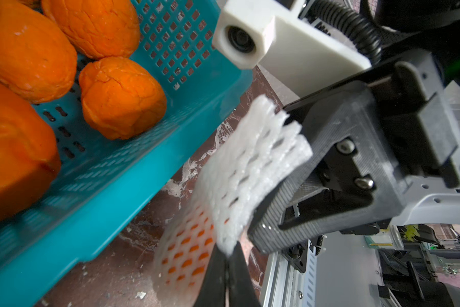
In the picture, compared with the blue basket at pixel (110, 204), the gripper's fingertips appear lower.
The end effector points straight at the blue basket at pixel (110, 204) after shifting 5 cm left and 4 cm up.
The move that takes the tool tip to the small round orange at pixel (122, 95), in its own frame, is 8 cm left, 7 cm up and 7 cm forward.
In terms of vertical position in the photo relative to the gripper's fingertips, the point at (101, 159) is further up.
